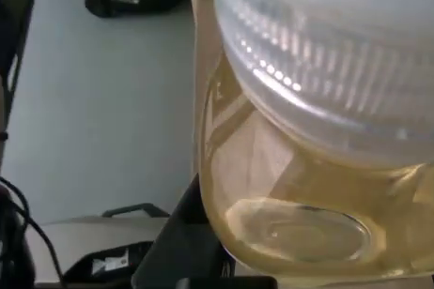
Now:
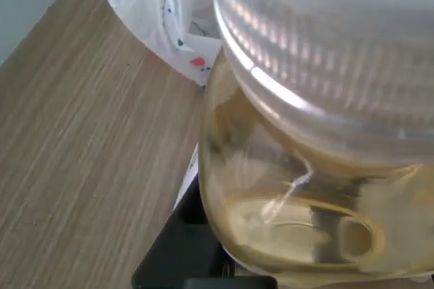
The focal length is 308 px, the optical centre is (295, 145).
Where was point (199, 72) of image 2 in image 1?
hidden
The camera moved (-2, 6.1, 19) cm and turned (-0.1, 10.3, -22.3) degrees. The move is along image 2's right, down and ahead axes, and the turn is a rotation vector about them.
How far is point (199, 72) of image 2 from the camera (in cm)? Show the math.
Same point in image 1: hidden, so can't triangulate
Depth ~ 27.8 cm
